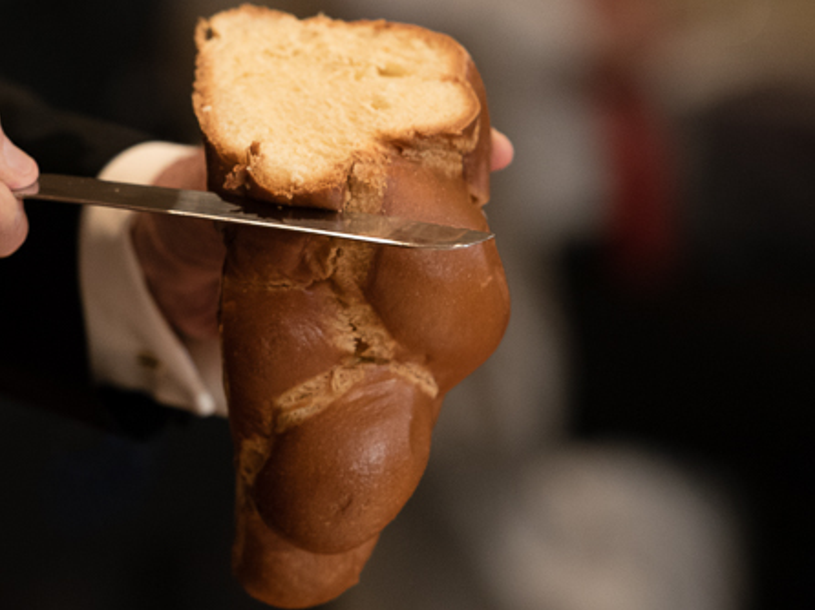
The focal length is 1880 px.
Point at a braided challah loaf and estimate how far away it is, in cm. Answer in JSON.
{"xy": [344, 298], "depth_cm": 63.6}
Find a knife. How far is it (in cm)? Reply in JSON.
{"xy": [251, 214], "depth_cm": 61.7}
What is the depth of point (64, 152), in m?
0.710
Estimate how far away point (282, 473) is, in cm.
63.5
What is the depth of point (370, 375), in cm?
63.6
